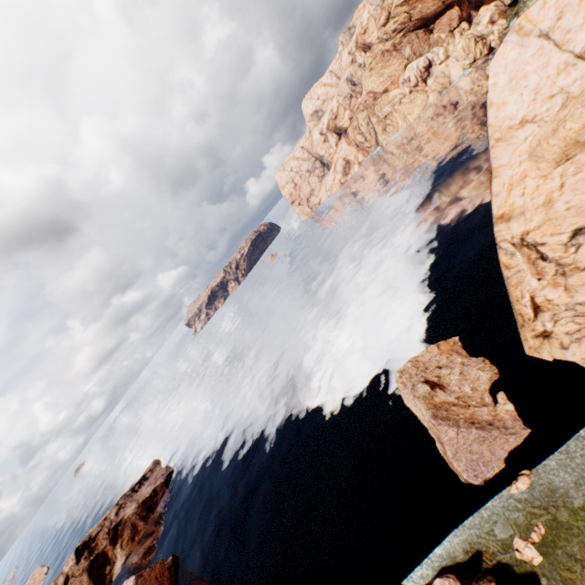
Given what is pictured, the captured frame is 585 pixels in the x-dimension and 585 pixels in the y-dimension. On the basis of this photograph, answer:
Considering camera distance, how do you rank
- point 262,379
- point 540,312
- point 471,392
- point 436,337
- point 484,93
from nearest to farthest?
1. point 540,312
2. point 471,392
3. point 436,337
4. point 262,379
5. point 484,93

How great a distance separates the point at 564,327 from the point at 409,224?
129ft

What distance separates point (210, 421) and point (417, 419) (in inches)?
2391

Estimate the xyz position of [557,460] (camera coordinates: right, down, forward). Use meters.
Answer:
(17.63, 11.17, 19.48)

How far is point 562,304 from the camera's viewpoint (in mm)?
22688

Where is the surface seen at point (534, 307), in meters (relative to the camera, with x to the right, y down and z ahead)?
(19.93, 1.24, 24.11)

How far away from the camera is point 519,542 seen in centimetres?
1772

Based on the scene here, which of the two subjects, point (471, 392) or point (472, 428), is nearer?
point (472, 428)

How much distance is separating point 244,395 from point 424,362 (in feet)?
158

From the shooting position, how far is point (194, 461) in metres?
67.8

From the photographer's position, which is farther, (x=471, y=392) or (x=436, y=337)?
(x=436, y=337)

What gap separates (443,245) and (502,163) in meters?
21.1

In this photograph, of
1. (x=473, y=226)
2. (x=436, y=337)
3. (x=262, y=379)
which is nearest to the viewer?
(x=436, y=337)

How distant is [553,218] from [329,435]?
32991mm

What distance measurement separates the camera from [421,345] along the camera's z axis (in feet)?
117

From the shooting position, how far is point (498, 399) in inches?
978

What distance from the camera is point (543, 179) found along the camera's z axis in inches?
909

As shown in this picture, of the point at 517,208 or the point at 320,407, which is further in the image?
the point at 320,407

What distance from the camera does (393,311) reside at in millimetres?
44375

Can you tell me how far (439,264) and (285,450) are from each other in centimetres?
3556

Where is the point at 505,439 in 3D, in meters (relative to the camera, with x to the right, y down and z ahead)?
(16.31, 11.26, 22.45)

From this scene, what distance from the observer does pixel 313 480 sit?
35.5 meters

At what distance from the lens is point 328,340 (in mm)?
54312
